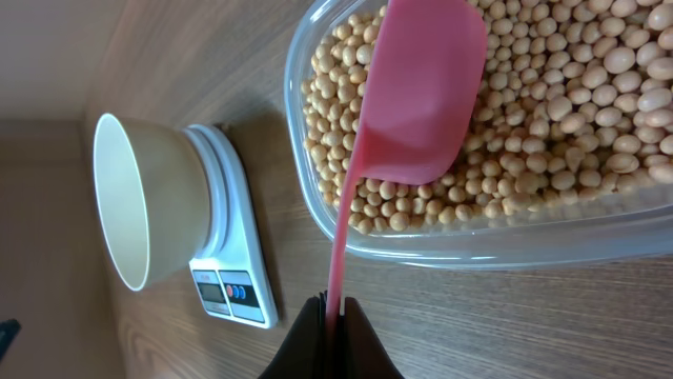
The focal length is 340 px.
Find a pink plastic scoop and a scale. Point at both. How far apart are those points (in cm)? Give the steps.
Pink plastic scoop: pixel (428, 58), depth ≈ 10.8 cm
Scale: pixel (227, 264), depth ≈ 35.0 cm
Offset in the image plane ≈ 18.3 cm
Depth offset = 35.0 - 10.8 = 24.2 cm
Distance = √(offset in the image plane² + depth offset²) = √(18.3² + 24.2²) = 30.3 cm
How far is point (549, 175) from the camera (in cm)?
12.0
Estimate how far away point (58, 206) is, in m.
0.904
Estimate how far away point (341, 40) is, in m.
0.149
